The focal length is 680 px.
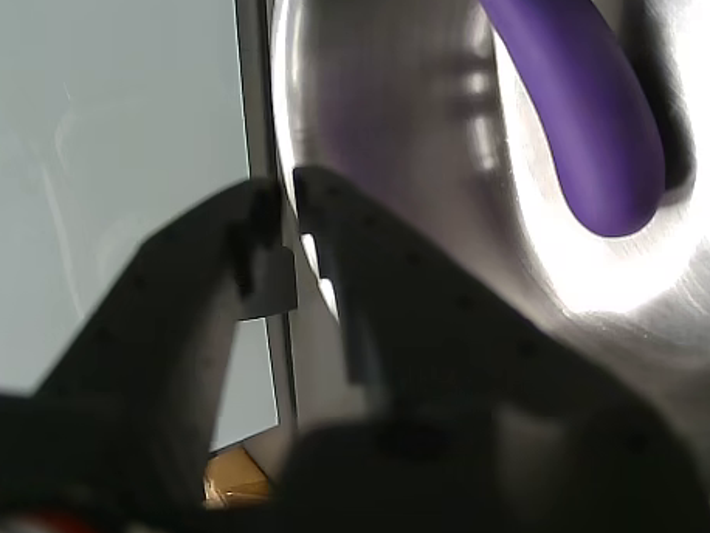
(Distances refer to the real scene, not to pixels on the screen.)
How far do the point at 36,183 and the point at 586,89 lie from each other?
35.6 centimetres

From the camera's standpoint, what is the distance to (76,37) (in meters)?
0.39

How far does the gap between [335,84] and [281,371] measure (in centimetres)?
35.2

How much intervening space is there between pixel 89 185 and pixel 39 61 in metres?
0.10

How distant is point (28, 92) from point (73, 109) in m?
0.04

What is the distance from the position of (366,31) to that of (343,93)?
0.085ft

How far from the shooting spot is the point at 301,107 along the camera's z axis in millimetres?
246

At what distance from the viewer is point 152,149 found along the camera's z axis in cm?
44.5

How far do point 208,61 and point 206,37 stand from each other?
0.02m

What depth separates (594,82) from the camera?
0.632 ft

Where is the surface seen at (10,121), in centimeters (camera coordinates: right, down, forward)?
(-22.3, -9.3, 38.0)

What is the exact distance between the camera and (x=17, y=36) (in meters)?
0.36

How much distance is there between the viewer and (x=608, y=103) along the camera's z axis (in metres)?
0.20

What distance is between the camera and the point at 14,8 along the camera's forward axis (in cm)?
35.6

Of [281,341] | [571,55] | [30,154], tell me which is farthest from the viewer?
[281,341]

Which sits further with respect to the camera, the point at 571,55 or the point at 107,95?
the point at 107,95

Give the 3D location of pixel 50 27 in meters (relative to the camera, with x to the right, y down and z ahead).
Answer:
(-0.196, -0.154, 0.374)

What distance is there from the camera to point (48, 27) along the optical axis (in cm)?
37.3

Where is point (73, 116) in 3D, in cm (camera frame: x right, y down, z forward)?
(-18.6, -9.9, 40.5)

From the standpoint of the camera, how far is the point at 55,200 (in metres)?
0.42

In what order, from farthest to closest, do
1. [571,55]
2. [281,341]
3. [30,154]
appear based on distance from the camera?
1. [281,341]
2. [30,154]
3. [571,55]

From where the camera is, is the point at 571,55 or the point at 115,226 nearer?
the point at 571,55
